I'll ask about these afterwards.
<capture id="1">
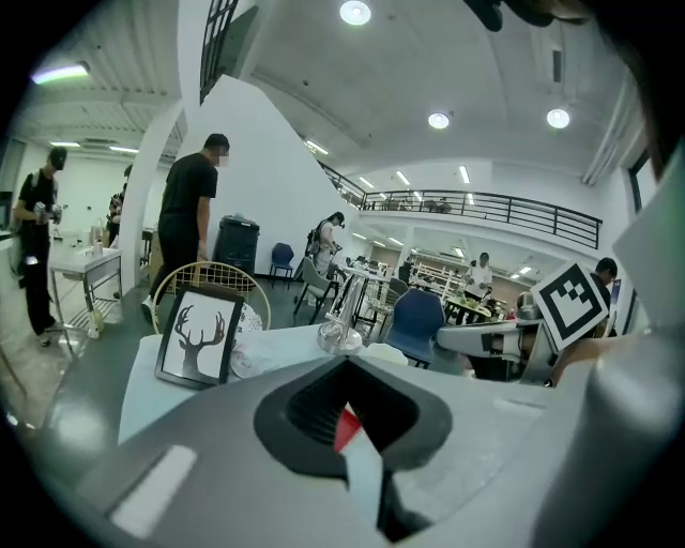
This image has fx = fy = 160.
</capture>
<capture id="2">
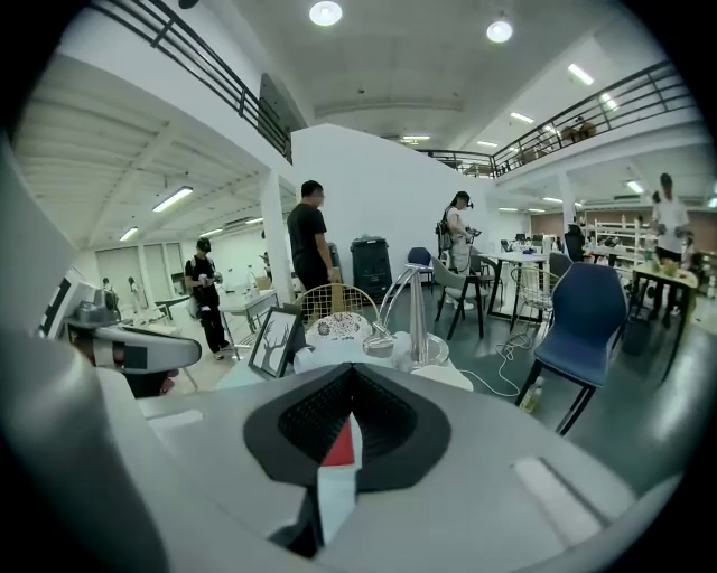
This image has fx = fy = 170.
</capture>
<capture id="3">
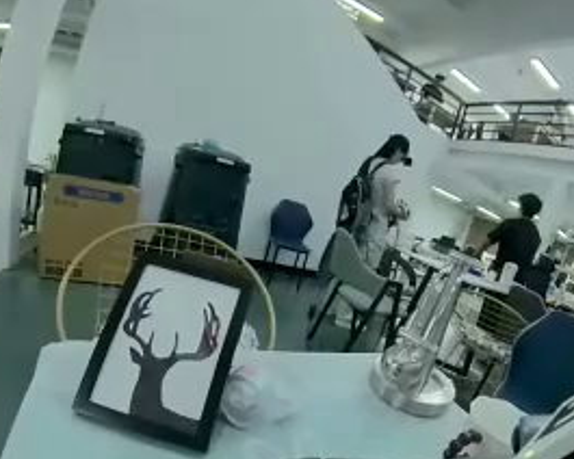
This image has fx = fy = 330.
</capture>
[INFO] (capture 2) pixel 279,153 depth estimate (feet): 8
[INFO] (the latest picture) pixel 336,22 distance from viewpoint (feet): 11
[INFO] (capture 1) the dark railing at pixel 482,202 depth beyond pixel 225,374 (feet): 10
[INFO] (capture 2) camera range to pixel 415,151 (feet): 9
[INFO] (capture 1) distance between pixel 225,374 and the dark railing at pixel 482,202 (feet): 18
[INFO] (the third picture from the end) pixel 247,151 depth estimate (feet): 7
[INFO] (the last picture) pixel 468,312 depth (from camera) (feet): 7
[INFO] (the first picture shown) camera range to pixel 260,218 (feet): 9
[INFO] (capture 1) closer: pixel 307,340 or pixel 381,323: pixel 307,340
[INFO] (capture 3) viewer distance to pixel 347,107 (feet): 11
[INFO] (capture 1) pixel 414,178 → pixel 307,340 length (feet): 19
